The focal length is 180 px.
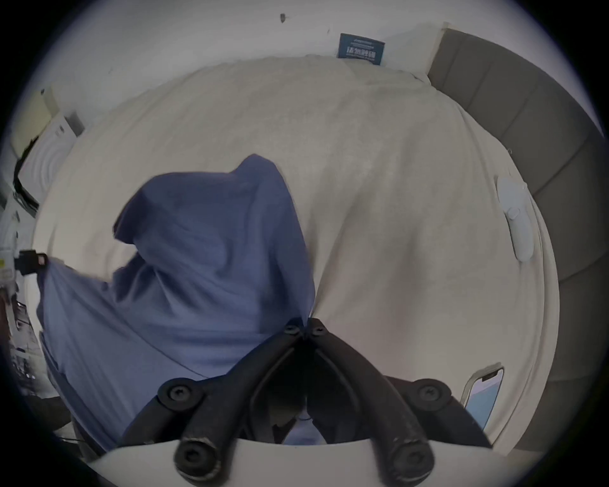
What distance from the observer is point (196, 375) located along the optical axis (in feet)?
0.330

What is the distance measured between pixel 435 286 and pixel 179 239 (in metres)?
0.212

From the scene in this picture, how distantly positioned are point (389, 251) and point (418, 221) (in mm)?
42

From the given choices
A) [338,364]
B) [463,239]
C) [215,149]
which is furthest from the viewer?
[215,149]

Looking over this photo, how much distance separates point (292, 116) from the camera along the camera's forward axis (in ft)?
0.605

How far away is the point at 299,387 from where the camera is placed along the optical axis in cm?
7.9

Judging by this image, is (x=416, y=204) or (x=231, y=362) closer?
(x=231, y=362)

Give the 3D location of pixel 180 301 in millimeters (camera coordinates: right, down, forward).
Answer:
(-96, 45, 115)

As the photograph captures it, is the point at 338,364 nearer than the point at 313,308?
Yes

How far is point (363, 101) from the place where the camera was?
0.205 m

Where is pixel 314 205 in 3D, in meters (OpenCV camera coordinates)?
(0.008, -0.029, 0.137)

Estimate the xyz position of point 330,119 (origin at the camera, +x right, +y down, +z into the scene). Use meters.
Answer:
(0.031, -0.150, 0.182)

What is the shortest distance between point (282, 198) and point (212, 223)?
59 mm

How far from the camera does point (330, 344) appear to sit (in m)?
0.077

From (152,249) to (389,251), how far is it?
19.9 centimetres

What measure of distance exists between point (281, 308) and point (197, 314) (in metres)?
0.065

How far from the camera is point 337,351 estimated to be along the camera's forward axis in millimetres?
71

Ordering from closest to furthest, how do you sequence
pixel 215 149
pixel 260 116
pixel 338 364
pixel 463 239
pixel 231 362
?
pixel 338 364, pixel 231 362, pixel 463 239, pixel 215 149, pixel 260 116

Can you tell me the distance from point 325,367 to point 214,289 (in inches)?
3.66

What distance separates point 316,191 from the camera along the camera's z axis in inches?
5.59

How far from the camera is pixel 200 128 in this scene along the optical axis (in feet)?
0.597

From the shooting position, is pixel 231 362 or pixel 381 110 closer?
pixel 231 362

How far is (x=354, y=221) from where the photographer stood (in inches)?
5.21
